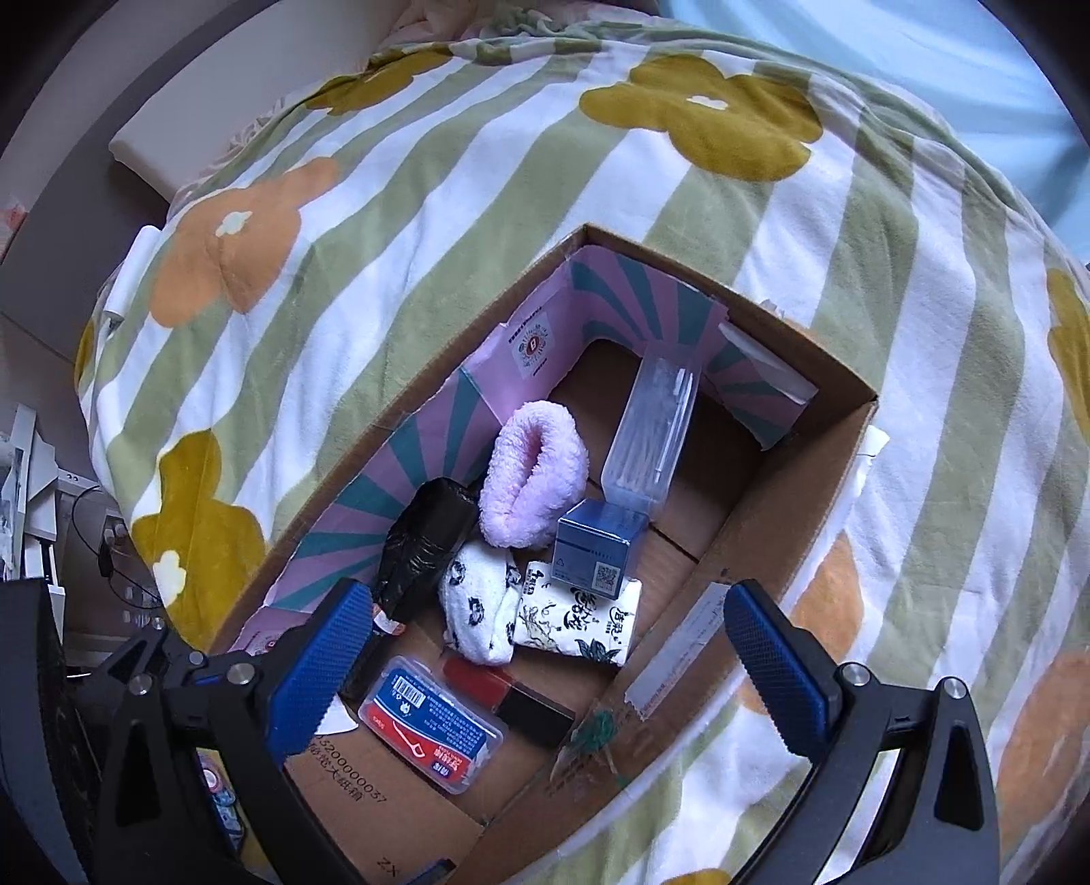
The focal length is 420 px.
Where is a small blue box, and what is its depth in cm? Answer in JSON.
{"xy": [599, 552], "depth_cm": 19.1}
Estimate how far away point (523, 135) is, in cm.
30.7
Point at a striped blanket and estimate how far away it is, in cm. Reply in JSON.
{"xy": [477, 169], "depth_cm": 31.4}
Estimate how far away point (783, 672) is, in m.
0.071
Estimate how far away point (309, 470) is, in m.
0.283
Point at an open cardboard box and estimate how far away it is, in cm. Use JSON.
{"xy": [770, 503], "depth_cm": 17.7}
